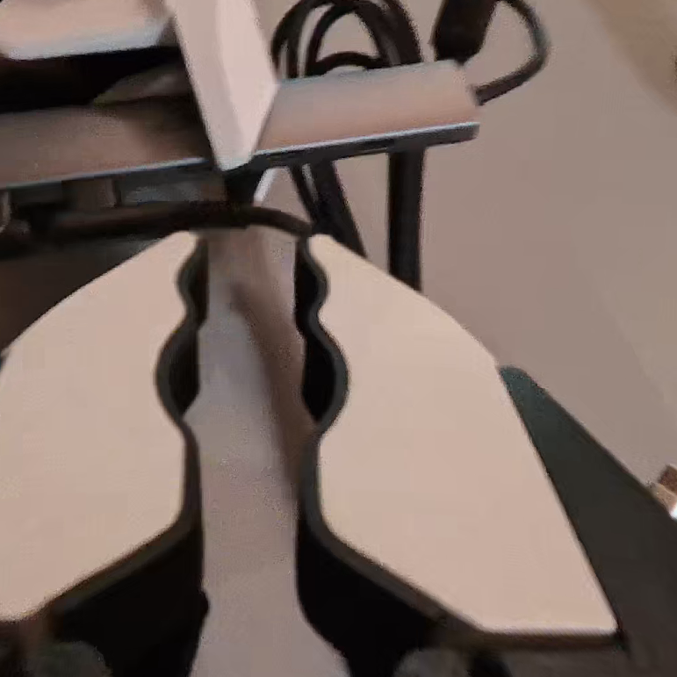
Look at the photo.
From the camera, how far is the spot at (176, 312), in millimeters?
approx. 103 millimeters
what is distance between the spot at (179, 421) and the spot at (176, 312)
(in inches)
approx. 1 inch
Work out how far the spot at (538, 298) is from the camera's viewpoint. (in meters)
approx. 0.28 meters
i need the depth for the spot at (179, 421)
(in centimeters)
approx. 9 centimeters
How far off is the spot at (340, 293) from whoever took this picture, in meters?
approx. 0.11 meters
